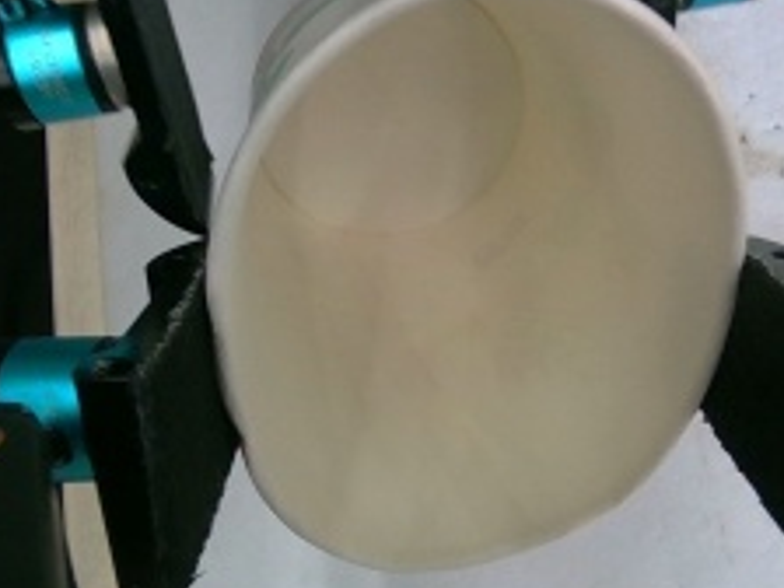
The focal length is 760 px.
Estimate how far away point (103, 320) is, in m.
0.186
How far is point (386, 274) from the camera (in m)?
0.141
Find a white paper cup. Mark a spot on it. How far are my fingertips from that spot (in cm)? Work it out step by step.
Where the fingertips would meet: pixel (472, 372), depth: about 11.2 cm
White paper cup: pixel (477, 250), depth: about 14.0 cm
Ahead = object depth - fingertip depth = 14.0 - 11.2 = 2.8 cm
Right of the fingertips: about 0.3 cm
Down from the fingertips: about -2.1 cm
Distance = sqrt(ahead^2 + right^2 + down^2) = sqrt(2.8^2 + 0.3^2 + (-2.1)^2) = 3.5 cm
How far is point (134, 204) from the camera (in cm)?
19.4
